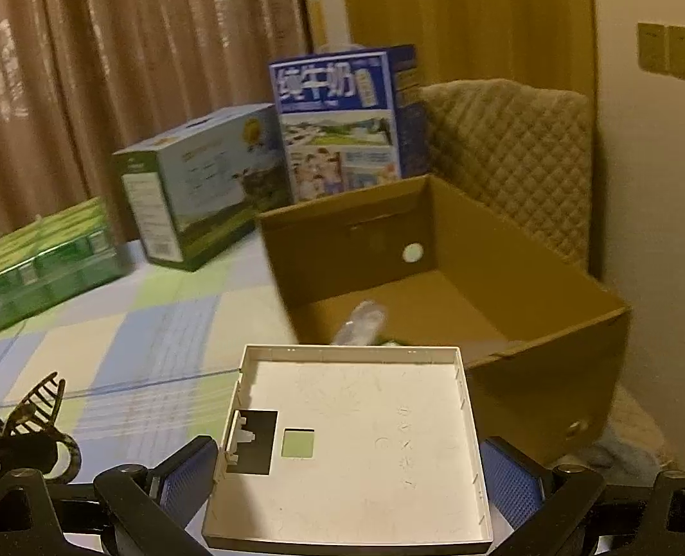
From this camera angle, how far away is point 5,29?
4.168 feet

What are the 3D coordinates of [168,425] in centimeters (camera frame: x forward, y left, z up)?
(44.0, 17.4, -14.4)

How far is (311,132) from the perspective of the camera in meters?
0.771

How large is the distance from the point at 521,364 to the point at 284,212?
0.340 meters

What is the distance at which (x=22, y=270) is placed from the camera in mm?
659

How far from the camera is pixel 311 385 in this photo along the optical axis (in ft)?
0.540

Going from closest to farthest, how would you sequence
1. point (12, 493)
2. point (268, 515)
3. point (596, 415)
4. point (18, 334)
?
point (12, 493)
point (268, 515)
point (596, 415)
point (18, 334)

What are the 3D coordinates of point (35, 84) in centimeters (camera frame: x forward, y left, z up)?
(140.4, 111.6, 74.1)

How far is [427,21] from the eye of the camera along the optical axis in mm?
771

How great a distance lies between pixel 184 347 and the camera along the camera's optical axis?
0.557 meters

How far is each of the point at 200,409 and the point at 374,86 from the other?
0.503m

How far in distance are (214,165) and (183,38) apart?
1006mm

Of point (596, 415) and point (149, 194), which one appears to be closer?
point (596, 415)

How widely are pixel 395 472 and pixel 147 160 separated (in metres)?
0.644

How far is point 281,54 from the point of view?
154.6 cm

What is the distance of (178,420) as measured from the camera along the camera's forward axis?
445mm

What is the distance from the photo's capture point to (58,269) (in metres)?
0.693

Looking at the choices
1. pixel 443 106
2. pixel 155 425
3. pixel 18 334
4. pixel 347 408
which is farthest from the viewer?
pixel 443 106

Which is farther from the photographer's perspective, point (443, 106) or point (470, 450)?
point (443, 106)

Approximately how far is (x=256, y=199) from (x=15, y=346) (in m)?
0.476

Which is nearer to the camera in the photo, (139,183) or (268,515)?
(268,515)

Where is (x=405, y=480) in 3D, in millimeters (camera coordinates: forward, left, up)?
(134, -19, -60)

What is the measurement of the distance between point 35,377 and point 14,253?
0.285 meters
